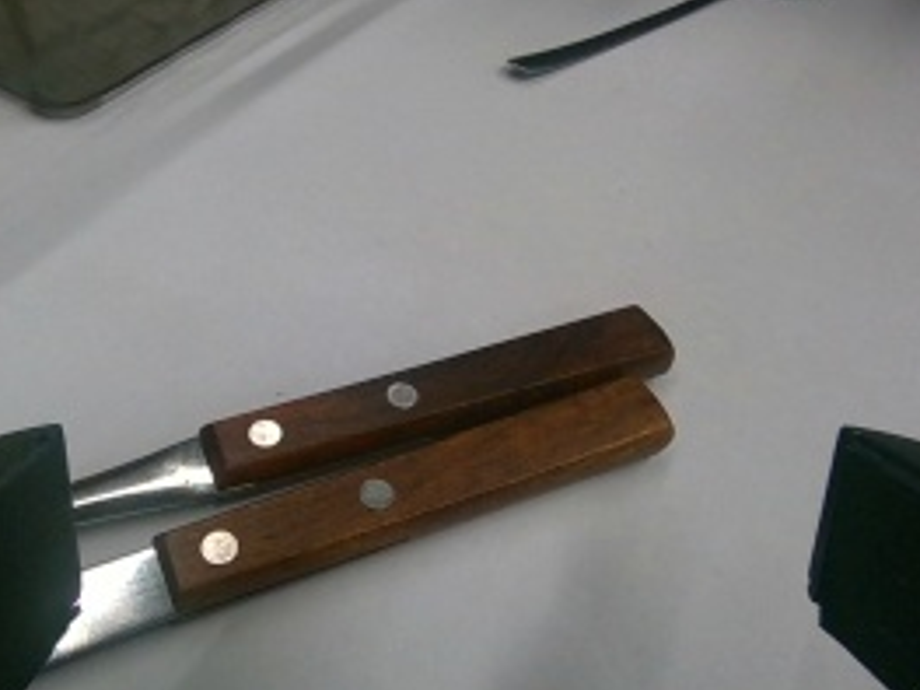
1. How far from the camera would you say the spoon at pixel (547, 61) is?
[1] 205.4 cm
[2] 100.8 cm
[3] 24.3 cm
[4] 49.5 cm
[3] 24.3 cm
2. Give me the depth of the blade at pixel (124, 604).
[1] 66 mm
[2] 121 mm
[2] 121 mm
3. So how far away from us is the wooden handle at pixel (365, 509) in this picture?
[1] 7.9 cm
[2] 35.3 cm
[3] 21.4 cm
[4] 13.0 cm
[4] 13.0 cm
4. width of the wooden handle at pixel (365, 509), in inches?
0.5 in
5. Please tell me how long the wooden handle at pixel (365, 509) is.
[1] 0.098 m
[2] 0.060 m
[1] 0.098 m
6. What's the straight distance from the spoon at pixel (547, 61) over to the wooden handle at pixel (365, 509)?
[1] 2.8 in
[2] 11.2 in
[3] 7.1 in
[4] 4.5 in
[3] 7.1 in
